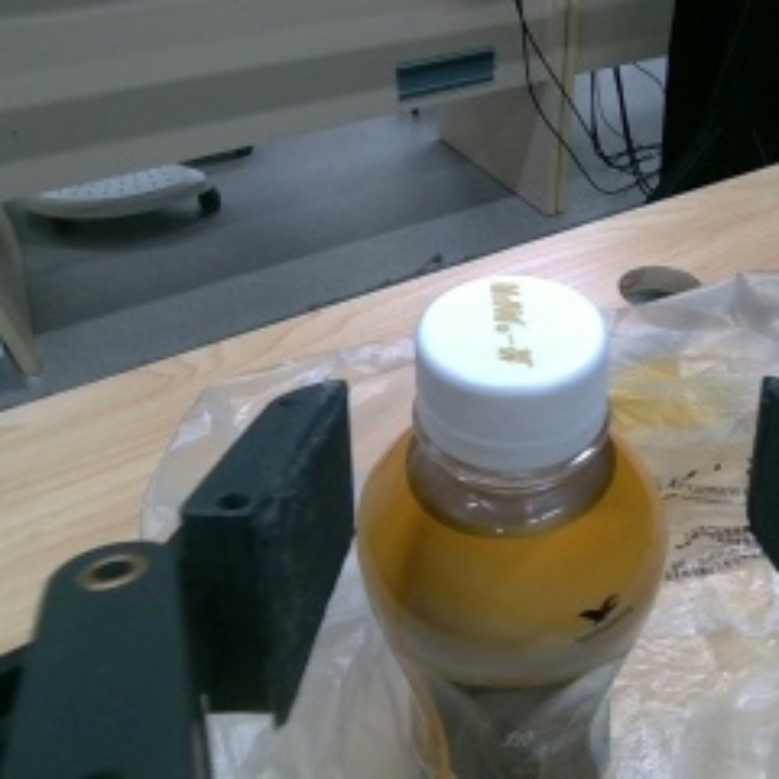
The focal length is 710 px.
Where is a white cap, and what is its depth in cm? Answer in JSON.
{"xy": [511, 400], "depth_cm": 9.8}
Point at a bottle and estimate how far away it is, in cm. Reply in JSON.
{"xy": [511, 530], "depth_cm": 11.2}
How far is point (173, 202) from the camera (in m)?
1.637
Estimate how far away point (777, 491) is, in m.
0.095
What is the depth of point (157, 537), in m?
0.167
